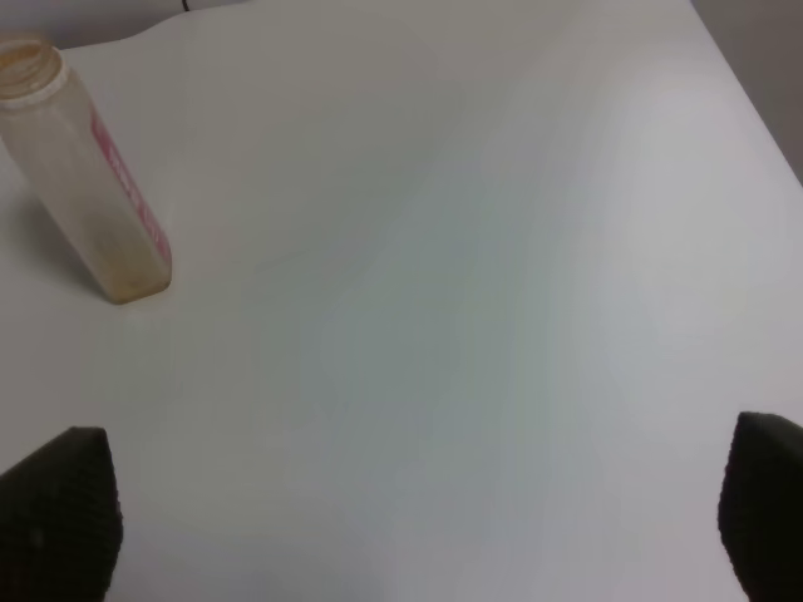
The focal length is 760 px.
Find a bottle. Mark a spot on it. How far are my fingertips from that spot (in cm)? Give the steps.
Where the fingertips would meet: at (419, 491), depth ≈ 12.0 cm
Bottle: at (57, 138), depth ≈ 34.0 cm
Ahead = object depth - fingertip depth = 34.0 - 12.0 = 22.0 cm
Right of the fingertips ≈ -15.5 cm
Down from the fingertips ≈ -10.2 cm
Total distance = √(ahead² + right² + down²) = √(22.0² + (-15.5)² + (-10.2)²) = 28.8 cm
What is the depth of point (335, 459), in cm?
36.9
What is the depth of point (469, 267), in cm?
43.7
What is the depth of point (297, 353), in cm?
40.8
